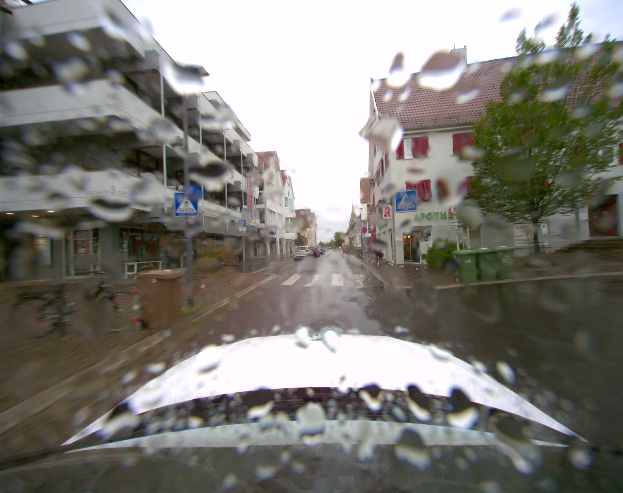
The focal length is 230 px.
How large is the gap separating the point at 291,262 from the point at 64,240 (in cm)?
1507

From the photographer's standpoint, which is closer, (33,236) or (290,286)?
(290,286)

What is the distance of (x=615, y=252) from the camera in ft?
33.4

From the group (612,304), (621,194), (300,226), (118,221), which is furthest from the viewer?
(300,226)

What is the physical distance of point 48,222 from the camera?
11.1m

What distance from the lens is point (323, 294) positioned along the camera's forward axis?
24.1ft

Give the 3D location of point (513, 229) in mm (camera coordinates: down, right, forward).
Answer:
(-851, 11118, 13121)

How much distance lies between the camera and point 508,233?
13161 mm

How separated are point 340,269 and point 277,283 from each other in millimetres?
6629

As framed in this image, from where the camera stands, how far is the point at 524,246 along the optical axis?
1302 cm

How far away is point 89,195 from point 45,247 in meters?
4.81

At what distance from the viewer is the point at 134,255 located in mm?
13056

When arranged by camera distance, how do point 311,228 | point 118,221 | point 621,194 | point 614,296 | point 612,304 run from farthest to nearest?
point 311,228
point 621,194
point 118,221
point 614,296
point 612,304

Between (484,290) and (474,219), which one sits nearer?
(484,290)

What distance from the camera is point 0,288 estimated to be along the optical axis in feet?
29.8

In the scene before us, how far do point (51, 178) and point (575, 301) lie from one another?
17064 mm

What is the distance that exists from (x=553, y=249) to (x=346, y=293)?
13.3m

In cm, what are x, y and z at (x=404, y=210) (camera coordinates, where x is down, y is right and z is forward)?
(-127, 330, 870)

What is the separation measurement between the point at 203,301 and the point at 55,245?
421 inches

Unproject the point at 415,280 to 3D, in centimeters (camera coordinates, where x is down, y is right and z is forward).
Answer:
(133, 388, 903)

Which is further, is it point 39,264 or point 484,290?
point 39,264

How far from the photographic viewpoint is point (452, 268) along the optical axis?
7957 mm

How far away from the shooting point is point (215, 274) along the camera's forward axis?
12508mm
